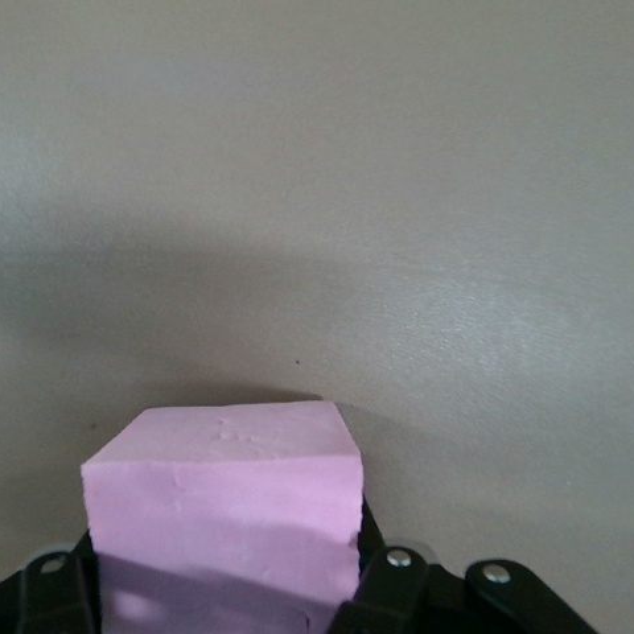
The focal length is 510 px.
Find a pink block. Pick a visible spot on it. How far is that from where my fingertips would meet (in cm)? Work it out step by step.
Where the fingertips would meet: pixel (240, 505), depth ≈ 16.4 cm
Pink block: pixel (225, 509), depth ≈ 11.4 cm
Forward = object depth − fingertip depth = 11.4 − 16.4 = -5.0 cm
Right of the fingertips ≈ 0.0 cm
Down from the fingertips ≈ -1.7 cm
Total distance = √(forward² + right² + down²) = √((-5.0)² + 0.0² + (-1.7)²) = 5.3 cm
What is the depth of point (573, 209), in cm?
17.1
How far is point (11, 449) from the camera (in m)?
0.180
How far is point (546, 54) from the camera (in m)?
0.169
